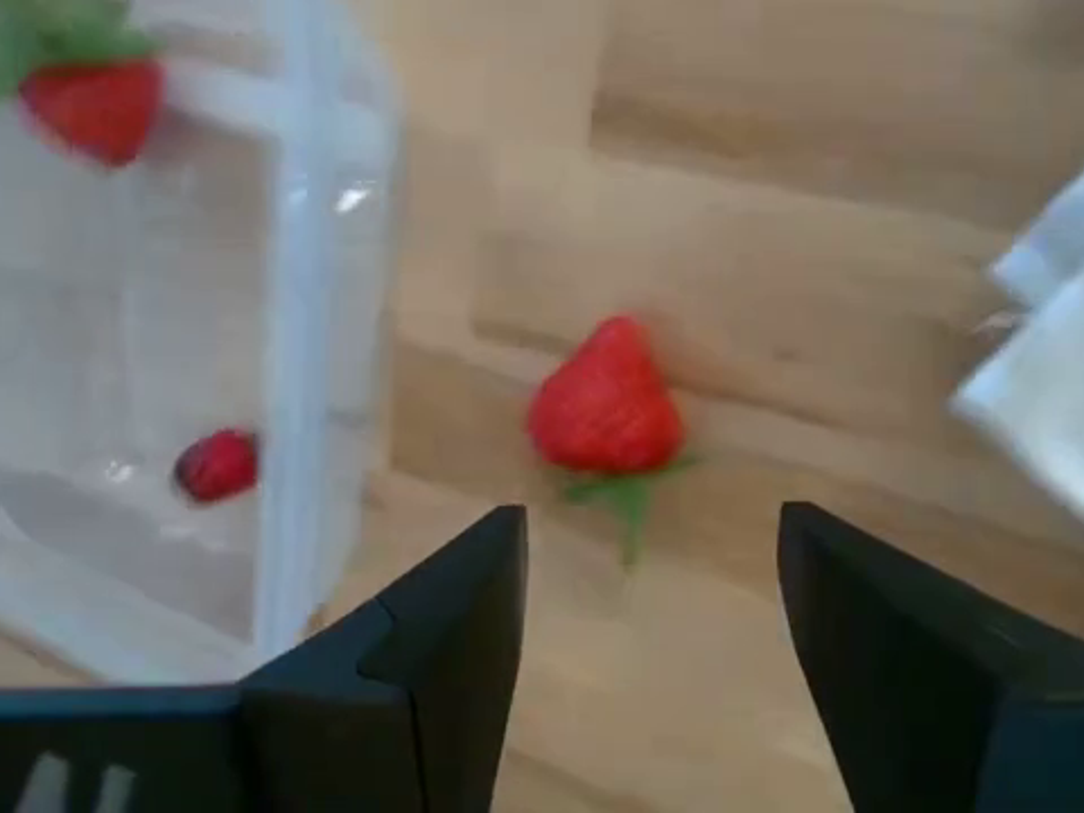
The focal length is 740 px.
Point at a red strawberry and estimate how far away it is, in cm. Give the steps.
Pixel: (213, 473)
Edges: (175, 466), (256, 466)
Apparent span = 256 - 175 = 81 px
Actual span ~ 2.3 cm
Distance from the camera = focal length * actual span / apparent span = 740 * 2.3 / 81 = 21.0 cm
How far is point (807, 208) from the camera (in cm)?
14.7
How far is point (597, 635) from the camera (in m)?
0.192
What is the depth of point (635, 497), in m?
0.177
